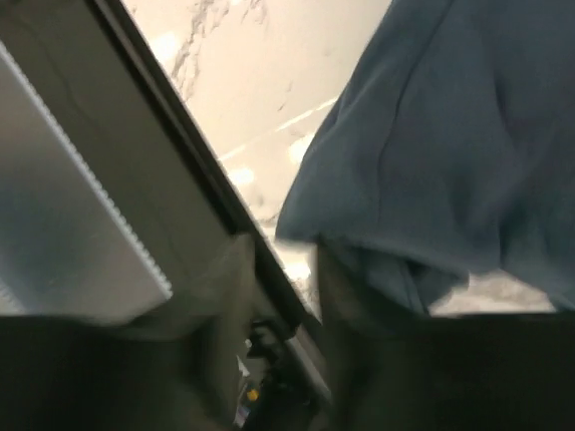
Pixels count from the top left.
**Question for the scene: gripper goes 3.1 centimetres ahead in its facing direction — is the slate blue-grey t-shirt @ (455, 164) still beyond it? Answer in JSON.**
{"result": true}

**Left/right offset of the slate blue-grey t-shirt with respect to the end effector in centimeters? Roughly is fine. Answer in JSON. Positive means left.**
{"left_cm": -9}

